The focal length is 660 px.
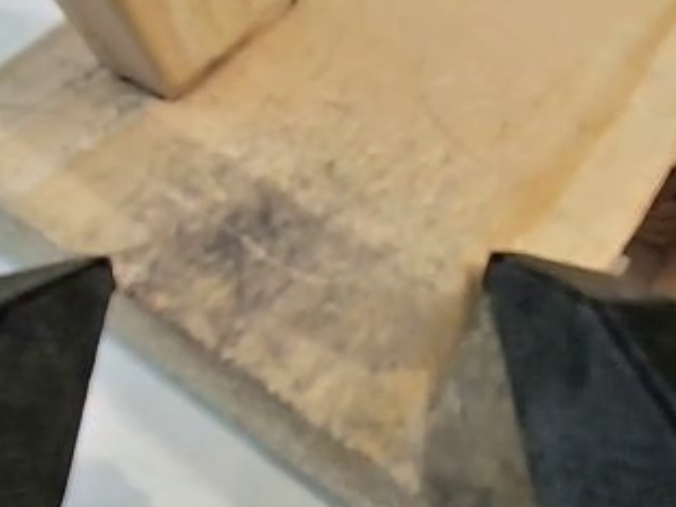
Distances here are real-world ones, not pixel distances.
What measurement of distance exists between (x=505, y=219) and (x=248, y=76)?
0.060 meters

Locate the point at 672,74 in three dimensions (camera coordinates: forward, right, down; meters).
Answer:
(0.140, 0.067, -0.036)

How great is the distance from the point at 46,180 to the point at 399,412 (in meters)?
0.078

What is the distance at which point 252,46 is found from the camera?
14.1 centimetres

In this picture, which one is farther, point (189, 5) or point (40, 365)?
point (189, 5)

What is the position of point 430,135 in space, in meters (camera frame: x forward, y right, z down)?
(0.128, 0.017, -0.023)

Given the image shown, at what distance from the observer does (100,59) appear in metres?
0.135

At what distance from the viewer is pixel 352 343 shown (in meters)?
0.105

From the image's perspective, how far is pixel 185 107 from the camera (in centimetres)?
13.1

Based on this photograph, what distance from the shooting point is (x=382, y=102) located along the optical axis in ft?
0.434

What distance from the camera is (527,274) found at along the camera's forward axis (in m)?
0.087

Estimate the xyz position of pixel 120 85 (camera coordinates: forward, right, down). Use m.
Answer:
(0.135, -0.046, -0.035)

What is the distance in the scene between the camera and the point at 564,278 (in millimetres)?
83

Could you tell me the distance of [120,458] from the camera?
0.408ft

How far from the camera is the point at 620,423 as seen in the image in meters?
0.067

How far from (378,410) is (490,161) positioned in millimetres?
53

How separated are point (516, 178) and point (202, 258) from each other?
0.059 metres

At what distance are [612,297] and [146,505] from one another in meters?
0.090

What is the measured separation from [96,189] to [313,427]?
2.36 inches

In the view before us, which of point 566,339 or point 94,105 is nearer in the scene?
point 566,339

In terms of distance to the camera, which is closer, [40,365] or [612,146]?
[40,365]
